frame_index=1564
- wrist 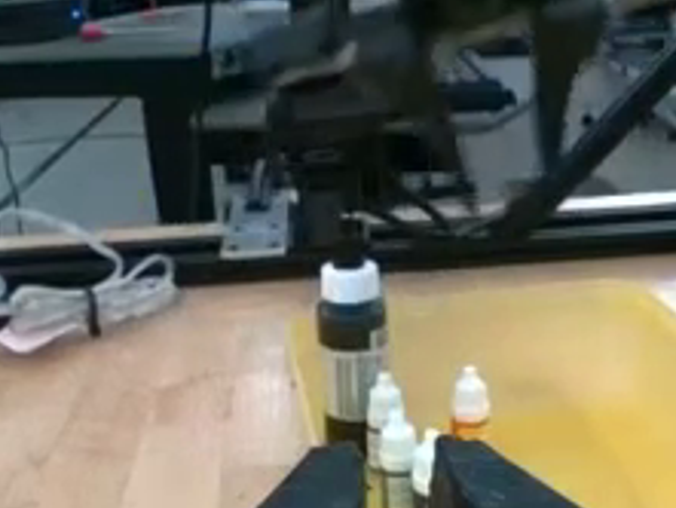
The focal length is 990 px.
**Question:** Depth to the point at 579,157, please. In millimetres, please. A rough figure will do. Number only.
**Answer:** 759

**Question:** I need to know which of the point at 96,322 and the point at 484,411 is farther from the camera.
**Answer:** point at 96,322

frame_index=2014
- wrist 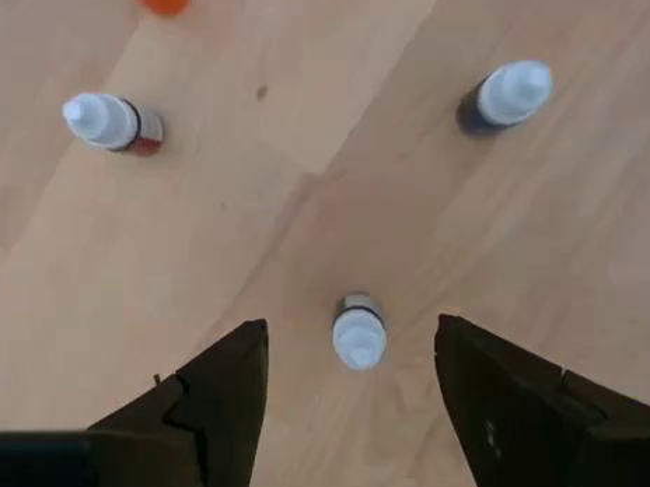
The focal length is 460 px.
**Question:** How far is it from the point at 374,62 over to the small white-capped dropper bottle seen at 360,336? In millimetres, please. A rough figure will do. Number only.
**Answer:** 106

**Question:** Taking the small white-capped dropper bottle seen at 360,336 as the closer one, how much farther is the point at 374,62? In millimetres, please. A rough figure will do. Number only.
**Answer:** 31

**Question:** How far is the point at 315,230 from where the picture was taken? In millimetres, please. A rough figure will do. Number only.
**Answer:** 186

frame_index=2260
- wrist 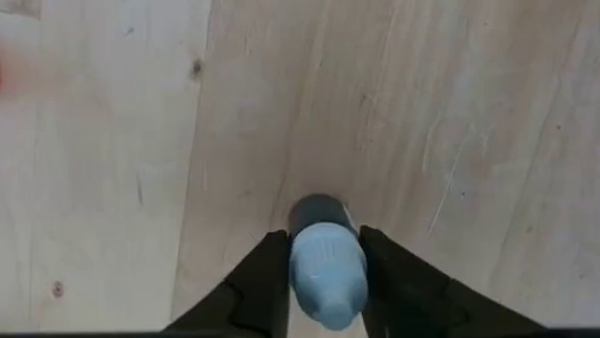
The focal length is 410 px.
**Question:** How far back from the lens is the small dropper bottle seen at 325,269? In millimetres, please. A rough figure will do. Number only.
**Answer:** 87

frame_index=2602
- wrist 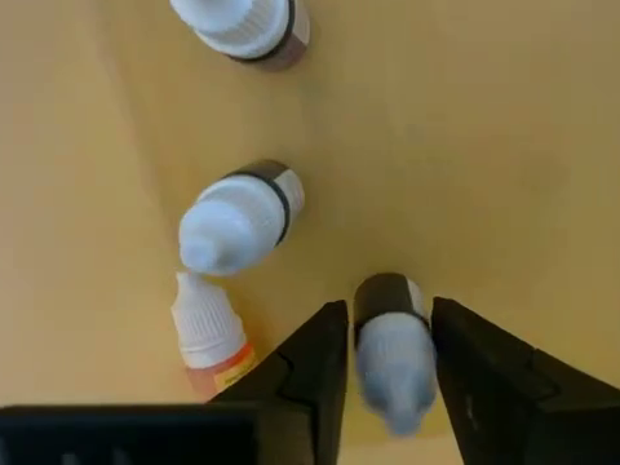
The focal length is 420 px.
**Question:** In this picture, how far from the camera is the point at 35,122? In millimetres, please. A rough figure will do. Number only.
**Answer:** 119

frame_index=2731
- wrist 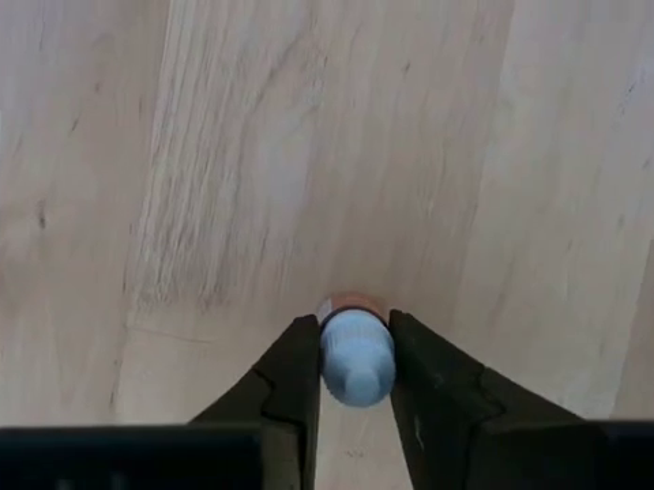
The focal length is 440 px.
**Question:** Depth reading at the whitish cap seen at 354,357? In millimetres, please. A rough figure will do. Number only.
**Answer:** 91

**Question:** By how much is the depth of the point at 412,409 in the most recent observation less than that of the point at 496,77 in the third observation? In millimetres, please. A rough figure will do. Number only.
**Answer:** 31

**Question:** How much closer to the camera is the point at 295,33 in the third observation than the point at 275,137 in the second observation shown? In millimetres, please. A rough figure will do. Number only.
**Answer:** 70

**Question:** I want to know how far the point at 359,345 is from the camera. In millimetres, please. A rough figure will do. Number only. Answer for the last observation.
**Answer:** 93

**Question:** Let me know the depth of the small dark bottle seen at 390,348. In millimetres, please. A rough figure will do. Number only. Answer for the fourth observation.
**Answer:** 87

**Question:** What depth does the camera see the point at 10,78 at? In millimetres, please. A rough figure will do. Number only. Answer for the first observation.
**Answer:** 1158

